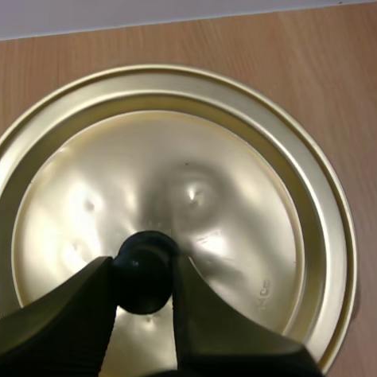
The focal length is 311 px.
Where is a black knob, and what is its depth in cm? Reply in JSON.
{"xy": [144, 270], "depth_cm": 11.6}
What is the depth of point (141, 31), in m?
0.280
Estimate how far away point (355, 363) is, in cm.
22.8
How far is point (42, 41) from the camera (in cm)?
27.2
